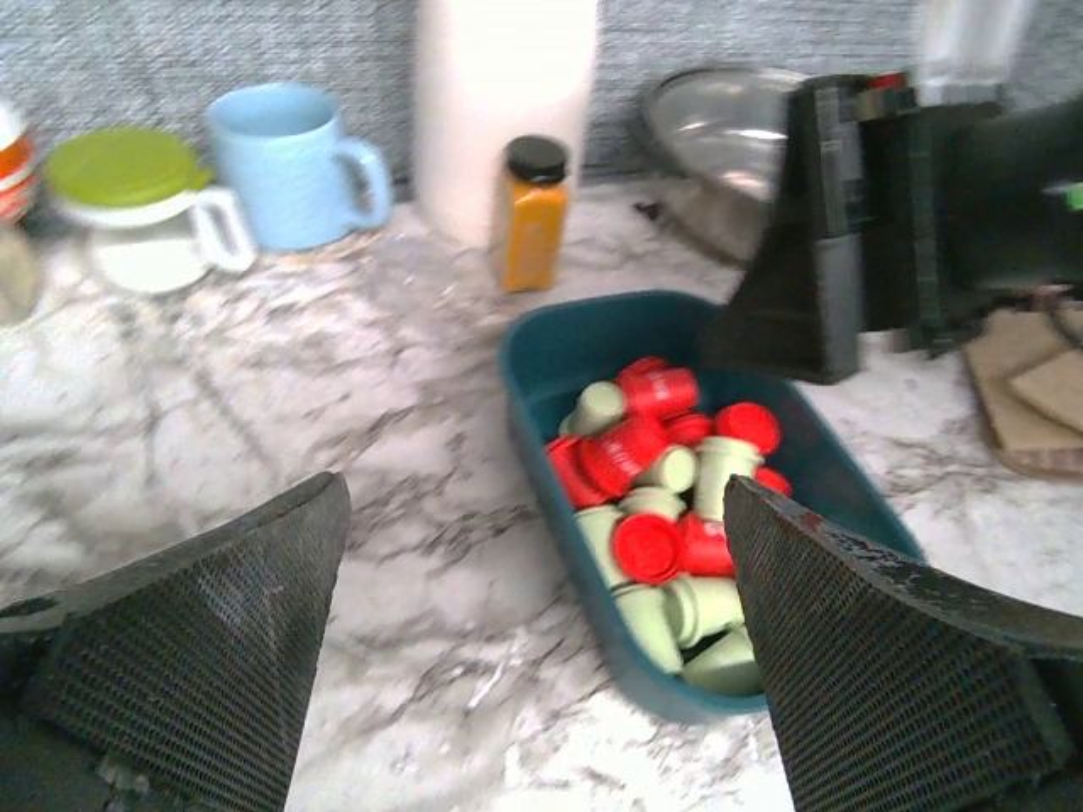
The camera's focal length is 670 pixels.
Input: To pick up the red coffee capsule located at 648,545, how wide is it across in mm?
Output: It measures about 36 millimeters.
